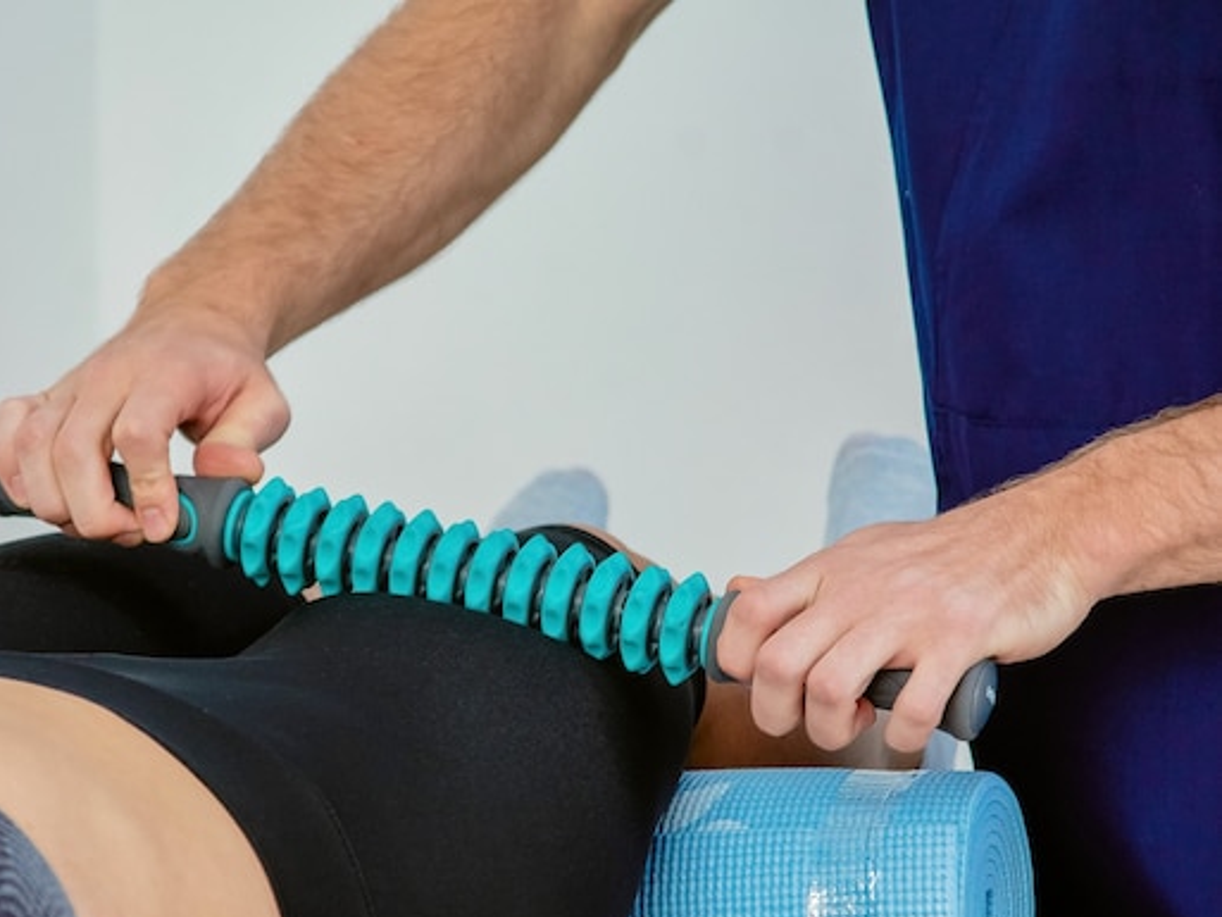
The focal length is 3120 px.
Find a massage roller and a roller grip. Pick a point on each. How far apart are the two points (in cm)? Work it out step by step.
Massage roller: at (477, 577), depth ≈ 134.8 cm
Roller grip: at (894, 682), depth ≈ 128.3 cm
Offset across the image ≈ 17.6 cm
Depth offset = 134.8 - 128.3 = 6.5 cm
Straight-line distance = √(offset across the image² + depth offset²) = √(17.6² + 6.5²) = 18.8 cm
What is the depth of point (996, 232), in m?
1.62
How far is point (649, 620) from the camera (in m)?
1.32
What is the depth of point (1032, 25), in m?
1.62
